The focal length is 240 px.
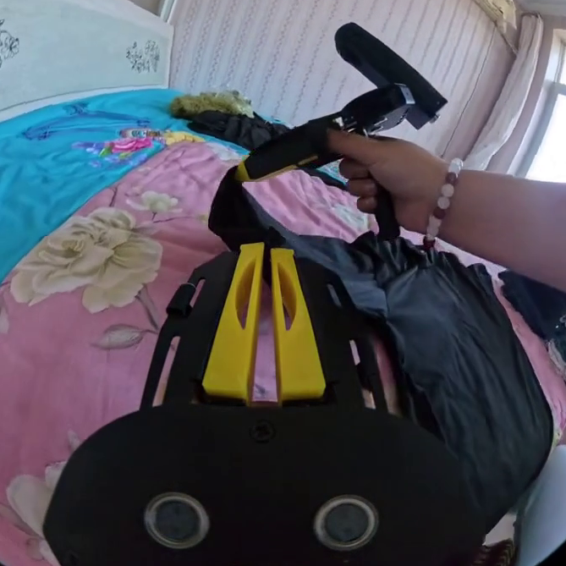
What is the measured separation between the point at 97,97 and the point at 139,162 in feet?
2.63

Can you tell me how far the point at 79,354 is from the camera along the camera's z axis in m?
0.15

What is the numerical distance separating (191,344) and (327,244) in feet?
1.26

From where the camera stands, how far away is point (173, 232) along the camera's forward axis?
0.33 m

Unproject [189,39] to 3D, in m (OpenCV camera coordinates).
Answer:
(-0.754, -1.916, 1.144)

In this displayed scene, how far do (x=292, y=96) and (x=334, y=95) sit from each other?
0.38 meters

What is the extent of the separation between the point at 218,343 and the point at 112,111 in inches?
46.01

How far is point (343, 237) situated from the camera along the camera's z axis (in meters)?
0.51

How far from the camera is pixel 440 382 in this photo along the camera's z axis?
11.36 inches

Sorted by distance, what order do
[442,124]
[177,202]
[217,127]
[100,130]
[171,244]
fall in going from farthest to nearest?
[442,124] > [217,127] > [100,130] > [177,202] > [171,244]

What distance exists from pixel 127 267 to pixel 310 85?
6.970 ft

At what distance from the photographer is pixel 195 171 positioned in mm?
492

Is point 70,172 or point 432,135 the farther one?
point 432,135

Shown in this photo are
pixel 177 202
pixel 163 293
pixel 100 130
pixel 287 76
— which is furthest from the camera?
pixel 287 76

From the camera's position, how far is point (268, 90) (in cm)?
155.8

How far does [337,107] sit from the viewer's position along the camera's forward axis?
5.504ft

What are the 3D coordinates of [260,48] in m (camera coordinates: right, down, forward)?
(-0.166, -1.847, 1.288)

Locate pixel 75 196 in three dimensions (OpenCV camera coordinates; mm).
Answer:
(-366, -137, 301)

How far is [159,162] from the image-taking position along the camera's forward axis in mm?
477

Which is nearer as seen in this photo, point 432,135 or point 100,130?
point 100,130

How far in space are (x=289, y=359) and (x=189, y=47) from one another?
2322 millimetres

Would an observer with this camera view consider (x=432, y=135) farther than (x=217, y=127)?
Yes

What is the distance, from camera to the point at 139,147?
0.51 meters
